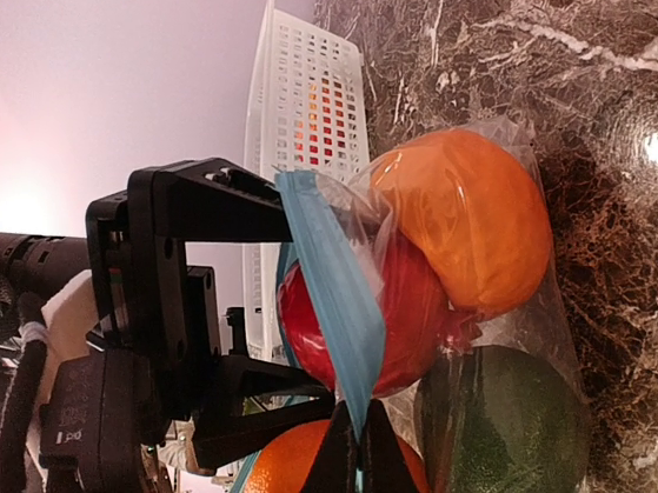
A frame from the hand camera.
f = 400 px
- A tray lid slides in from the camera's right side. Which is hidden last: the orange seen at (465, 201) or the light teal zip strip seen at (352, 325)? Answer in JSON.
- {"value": "the light teal zip strip"}
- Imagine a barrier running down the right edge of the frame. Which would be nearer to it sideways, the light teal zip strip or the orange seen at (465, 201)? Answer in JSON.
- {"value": "the orange"}
